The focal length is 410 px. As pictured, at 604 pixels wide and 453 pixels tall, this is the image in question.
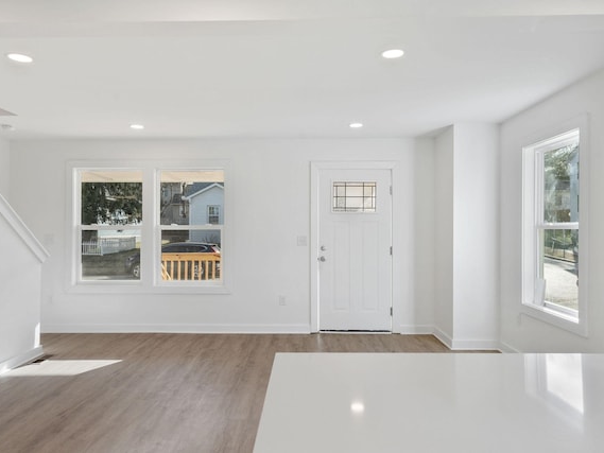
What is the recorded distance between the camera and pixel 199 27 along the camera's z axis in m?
1.82

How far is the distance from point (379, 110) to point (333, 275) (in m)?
2.05

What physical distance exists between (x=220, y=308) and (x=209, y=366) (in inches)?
50.1

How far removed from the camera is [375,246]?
16.3ft

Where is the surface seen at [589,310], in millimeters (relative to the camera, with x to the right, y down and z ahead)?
(2001, 583, 2892)

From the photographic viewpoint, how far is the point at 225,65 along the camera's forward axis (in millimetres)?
2695

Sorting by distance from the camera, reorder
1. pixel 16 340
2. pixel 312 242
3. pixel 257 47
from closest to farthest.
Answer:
1. pixel 257 47
2. pixel 16 340
3. pixel 312 242

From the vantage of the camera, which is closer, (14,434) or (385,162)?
(14,434)

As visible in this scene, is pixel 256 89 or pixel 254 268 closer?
pixel 256 89

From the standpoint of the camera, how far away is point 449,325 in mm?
4437

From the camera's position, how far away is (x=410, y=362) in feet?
3.61

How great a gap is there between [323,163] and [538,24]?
325cm

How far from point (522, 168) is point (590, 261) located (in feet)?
4.07

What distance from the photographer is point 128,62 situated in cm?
263

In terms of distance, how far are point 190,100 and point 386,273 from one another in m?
2.96

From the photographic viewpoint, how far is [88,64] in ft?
8.74

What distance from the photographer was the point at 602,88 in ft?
9.12

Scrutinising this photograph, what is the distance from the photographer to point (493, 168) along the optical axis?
4.30 meters

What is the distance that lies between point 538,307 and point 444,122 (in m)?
1.96

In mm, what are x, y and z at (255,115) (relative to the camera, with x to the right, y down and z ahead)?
(-446, -1062, 3932)

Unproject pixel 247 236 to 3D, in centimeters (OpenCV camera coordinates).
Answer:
(-65, 12, 497)

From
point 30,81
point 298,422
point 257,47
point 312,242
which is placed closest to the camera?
point 298,422

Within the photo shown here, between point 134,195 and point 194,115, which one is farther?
point 134,195
